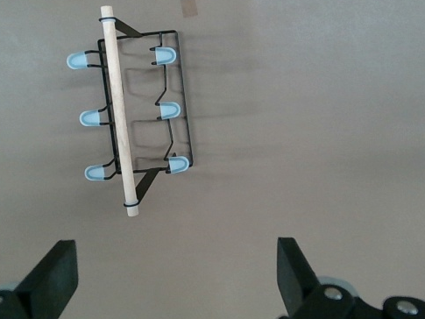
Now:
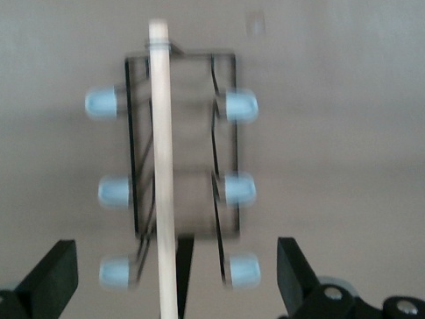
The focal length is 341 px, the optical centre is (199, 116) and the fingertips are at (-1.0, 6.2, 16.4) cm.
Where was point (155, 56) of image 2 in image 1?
[106, 28]
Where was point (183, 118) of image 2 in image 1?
[143, 80]
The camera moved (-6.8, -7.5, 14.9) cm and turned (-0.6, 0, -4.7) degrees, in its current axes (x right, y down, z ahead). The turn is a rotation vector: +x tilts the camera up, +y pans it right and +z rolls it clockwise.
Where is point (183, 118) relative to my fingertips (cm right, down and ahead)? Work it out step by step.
Match in image 1: (143, 80)
Lens distortion: small
Without the rotation = (143, 80) rotated by (0.6, 0, 4.7) degrees = (146, 72)
Shift in y = 72 - 118 = -46 px
Pixels from centre = 72 - 116 = -44 px
Depth = (focal length * move down - pixels from centre * move ahead) / shift = (341 * (-7.5) - (-44) * 14.9) / (-46) = (-2557.5 - (-655.6)) / (-46) = -1901.9 / (-46) = 41.3 cm
Right of the camera = (x - centre x) * depth / focal length = (183 - 199) * 41.3 / 341 = -1.9 cm
Down from the camera = (y - centre y) * depth / focal length = (118 - 116) * 41.3 / 341 = 0.2 cm
From the fingertips = (right, down, depth) - fingertips = (-1.9, 0.2, 41.3) - (-1.0, 6.2, 16.4) = (-0.9, -6.0, 24.9) cm
If I closed now, would that point be between the fingertips? no
